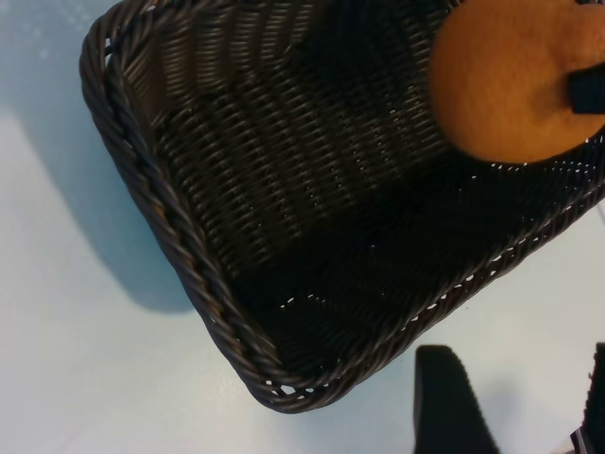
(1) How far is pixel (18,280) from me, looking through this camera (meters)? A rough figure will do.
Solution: 0.25 m
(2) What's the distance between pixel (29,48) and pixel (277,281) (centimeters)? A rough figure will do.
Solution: 18 cm
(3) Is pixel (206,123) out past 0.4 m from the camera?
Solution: Nope
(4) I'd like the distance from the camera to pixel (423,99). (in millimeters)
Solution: 326 mm
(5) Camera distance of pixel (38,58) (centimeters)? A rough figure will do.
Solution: 25 cm
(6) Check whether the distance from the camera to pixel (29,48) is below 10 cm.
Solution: Nope
